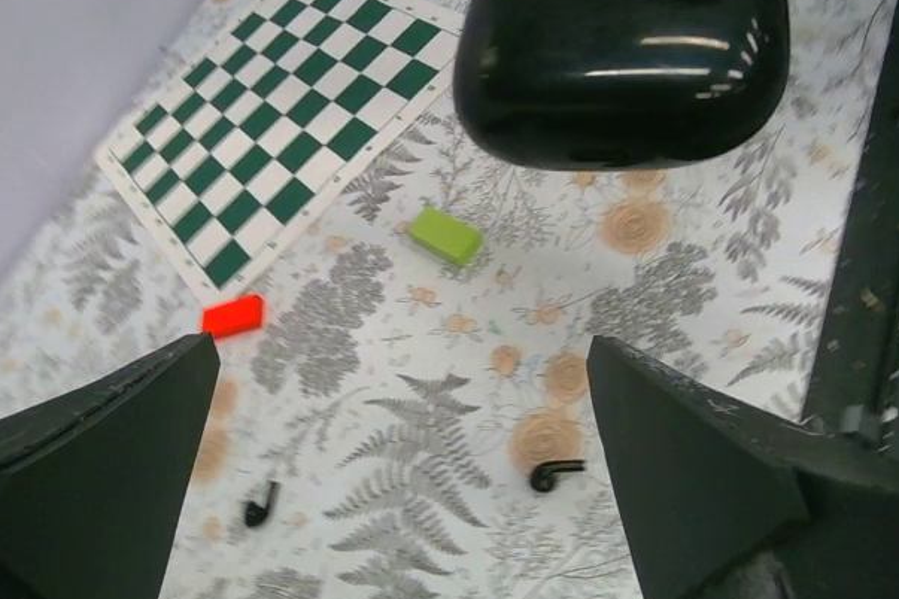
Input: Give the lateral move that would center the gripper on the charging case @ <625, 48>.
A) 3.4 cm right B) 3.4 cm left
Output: A
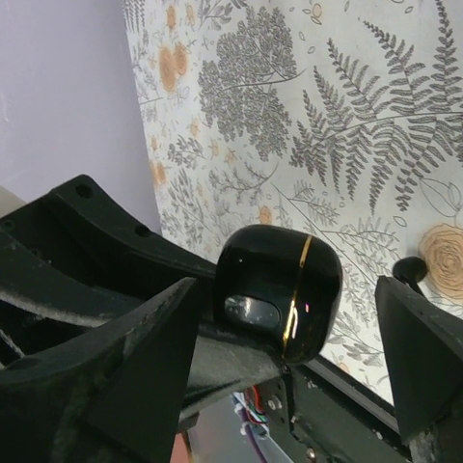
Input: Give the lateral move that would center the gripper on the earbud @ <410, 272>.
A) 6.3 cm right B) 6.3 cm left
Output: A
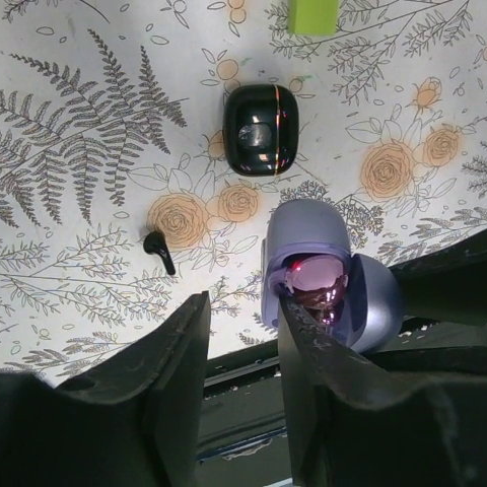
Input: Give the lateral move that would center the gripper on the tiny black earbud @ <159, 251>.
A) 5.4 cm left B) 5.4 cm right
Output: A
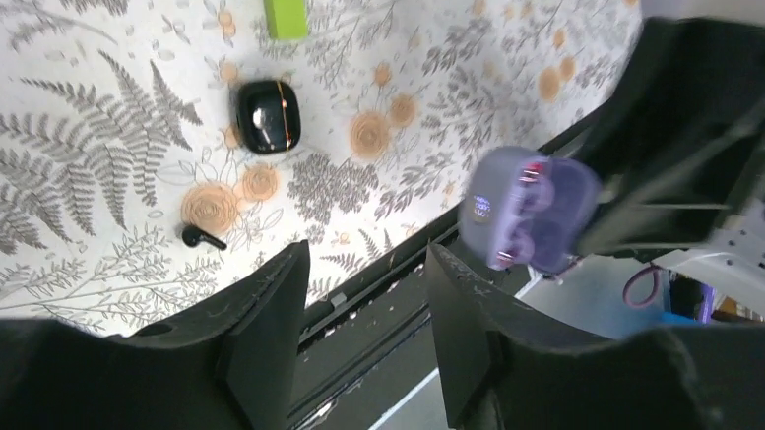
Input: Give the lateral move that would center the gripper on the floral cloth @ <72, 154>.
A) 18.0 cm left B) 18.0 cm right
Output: A
